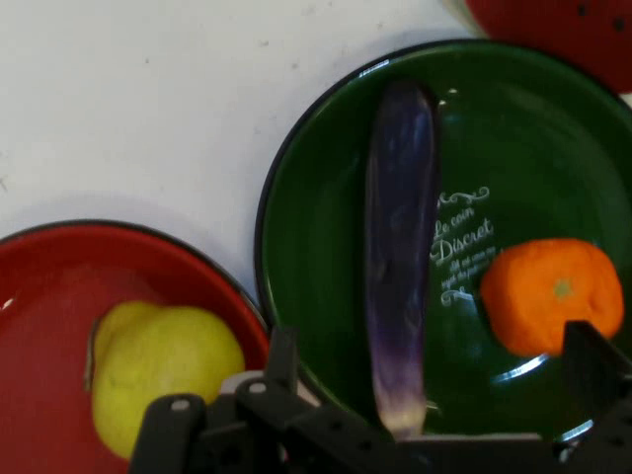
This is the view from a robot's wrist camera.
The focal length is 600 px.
Query: Camera-to-pixel x=104, y=330 range? Answer in a sentence.
Result: From where the picture was taken, pixel x=104, y=330 is about 323 mm away.
Query: Camera-to-pixel x=261, y=116 range? Answer in a sentence.
Result: From where the picture was taken, pixel x=261, y=116 is about 369 mm away.
Query: Camera-to-pixel x=504, y=284 range? Answer in a sentence.
Result: From where the picture was taken, pixel x=504, y=284 is about 298 mm away.
Query: Camera-to-pixel x=8, y=433 range? Answer in a sentence.
Result: From where the picture was taken, pixel x=8, y=433 is about 351 mm away.
